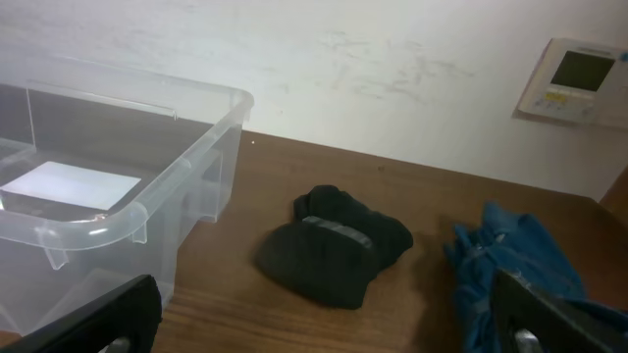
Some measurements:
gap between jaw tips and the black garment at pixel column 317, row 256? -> 8.2in
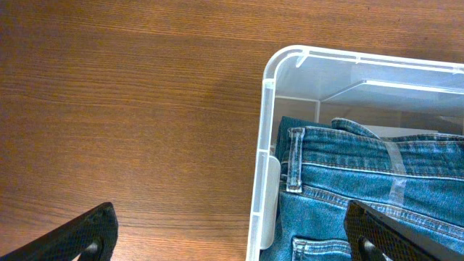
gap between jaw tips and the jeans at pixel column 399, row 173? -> 7.6in
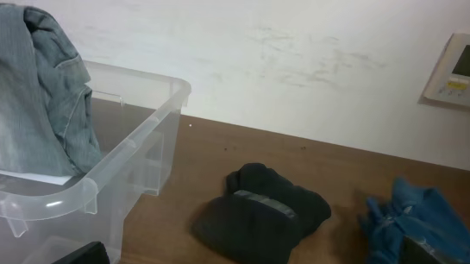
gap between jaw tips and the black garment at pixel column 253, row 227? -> 8.1in
